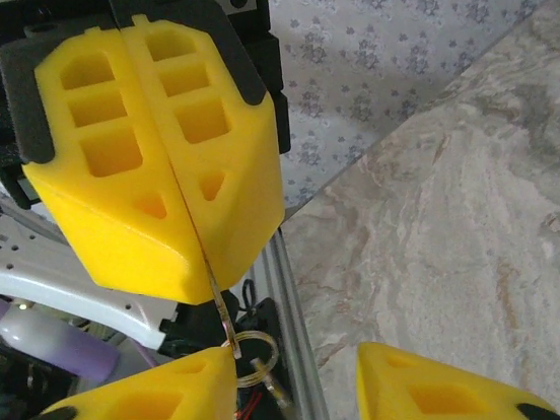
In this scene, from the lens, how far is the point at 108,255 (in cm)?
8.0

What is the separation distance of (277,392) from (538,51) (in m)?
0.526

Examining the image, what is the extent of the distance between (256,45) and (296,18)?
1.643 ft

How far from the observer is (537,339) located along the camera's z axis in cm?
29.5

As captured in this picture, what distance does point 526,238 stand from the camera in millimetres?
352

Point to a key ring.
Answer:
(257, 357)

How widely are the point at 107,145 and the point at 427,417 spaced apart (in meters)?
0.075

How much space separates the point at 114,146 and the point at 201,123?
0.060 feet

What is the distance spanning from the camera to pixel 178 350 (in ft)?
1.270

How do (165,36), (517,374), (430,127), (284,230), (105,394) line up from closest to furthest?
(105,394)
(165,36)
(517,374)
(430,127)
(284,230)

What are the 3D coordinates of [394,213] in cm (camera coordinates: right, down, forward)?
(14.4, 0.5, 49.5)

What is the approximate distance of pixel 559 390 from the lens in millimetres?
267

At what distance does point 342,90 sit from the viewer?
0.645 m

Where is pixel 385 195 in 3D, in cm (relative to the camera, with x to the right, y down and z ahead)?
(14.2, -2.0, 53.1)

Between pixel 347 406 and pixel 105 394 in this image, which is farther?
pixel 347 406

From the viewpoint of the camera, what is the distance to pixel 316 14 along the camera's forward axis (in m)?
0.582

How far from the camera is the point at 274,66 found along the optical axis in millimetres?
141

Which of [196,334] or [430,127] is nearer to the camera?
[196,334]
